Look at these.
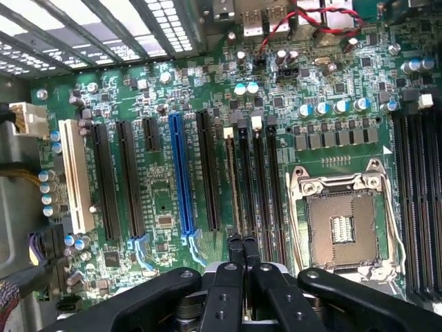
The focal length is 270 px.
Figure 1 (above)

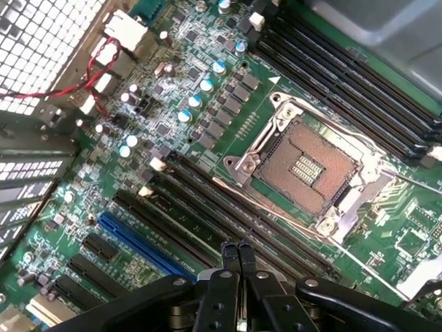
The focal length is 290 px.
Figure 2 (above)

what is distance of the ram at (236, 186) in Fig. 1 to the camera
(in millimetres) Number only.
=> 206
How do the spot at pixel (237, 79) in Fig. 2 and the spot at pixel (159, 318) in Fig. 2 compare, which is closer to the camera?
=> spot at pixel (159, 318) in Fig. 2
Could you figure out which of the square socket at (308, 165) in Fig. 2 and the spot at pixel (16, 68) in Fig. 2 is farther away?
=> square socket at (308, 165) in Fig. 2
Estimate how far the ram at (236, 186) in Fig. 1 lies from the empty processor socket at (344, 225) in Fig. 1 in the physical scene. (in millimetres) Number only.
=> 87
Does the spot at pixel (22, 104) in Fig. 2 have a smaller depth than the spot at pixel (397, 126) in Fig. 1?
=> Yes
